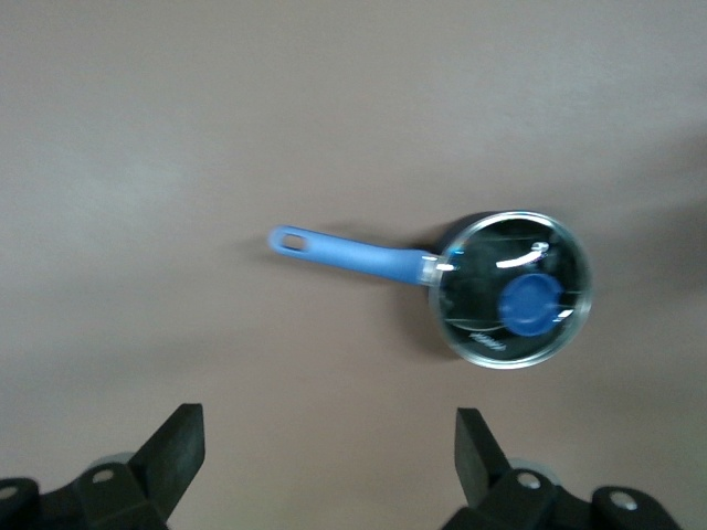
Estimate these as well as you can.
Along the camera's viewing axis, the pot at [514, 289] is 409 millimeters out.
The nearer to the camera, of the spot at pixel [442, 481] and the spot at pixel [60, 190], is the spot at pixel [60, 190].
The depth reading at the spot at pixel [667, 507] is 620 millimeters.
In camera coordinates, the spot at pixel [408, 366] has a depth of 557 millimeters.
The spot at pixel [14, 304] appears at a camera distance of 517 millimeters.
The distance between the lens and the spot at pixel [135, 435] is 558 millimeters.
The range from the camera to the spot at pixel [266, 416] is 562 millimeters.
